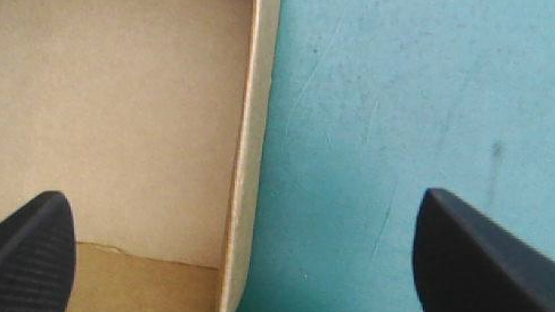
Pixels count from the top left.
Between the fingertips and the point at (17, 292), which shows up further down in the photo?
the point at (17, 292)
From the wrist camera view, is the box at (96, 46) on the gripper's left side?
yes
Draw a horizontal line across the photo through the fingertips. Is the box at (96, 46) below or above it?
above
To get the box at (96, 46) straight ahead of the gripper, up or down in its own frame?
down
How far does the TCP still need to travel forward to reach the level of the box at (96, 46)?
roughly 9.7 inches
